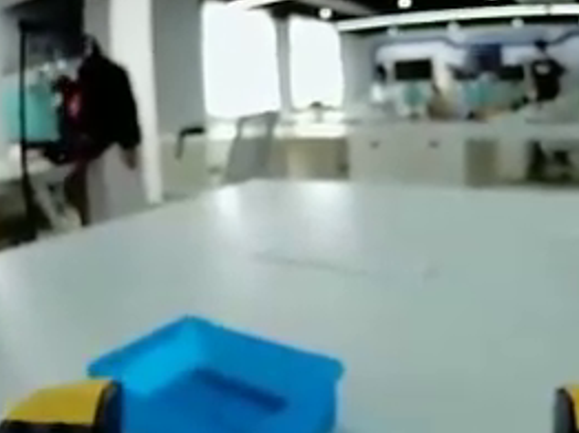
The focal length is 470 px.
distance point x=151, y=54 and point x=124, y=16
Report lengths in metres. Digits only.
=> 0.553
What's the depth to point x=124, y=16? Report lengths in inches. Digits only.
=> 153.2
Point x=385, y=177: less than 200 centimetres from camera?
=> No.
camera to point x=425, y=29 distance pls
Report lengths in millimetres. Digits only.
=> 4630
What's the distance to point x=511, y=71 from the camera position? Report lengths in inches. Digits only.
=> 170.4
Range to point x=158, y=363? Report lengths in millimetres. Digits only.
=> 390
